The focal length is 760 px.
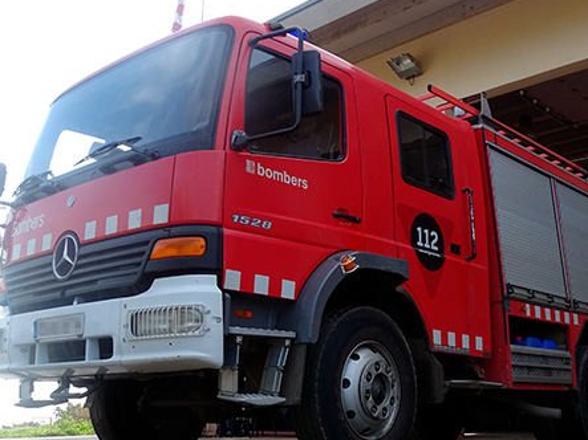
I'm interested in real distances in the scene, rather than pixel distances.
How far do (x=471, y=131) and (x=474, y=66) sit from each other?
171 inches

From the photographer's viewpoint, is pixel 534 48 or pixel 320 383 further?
pixel 534 48

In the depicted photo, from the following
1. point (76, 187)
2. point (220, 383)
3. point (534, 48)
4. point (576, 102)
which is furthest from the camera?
point (576, 102)

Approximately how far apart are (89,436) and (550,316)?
30.5 feet

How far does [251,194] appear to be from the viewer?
410 centimetres

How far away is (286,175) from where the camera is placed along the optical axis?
14.1ft

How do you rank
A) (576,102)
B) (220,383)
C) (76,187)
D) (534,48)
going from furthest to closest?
(576,102) → (534,48) → (76,187) → (220,383)

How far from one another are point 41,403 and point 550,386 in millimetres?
3978

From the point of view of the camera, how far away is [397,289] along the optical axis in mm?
4818

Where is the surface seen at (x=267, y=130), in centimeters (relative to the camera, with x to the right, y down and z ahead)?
(-15, -51, 435)

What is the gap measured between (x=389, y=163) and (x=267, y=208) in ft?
4.11

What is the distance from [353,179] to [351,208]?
0.67 ft

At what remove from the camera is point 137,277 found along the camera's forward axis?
3.99 meters

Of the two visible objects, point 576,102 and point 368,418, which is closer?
point 368,418

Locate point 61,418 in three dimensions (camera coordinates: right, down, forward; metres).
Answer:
(-6.00, 5.15, 19.94)

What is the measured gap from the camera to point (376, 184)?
16.1ft

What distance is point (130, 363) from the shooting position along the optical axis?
12.8 feet

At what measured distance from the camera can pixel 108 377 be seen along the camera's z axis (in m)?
4.68

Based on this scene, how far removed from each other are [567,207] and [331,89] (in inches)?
142

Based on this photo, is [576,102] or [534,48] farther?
[576,102]

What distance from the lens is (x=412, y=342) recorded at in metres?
5.07

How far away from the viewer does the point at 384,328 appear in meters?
4.59

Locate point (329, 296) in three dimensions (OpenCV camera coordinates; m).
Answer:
(0.21, 0.43, 4.30)
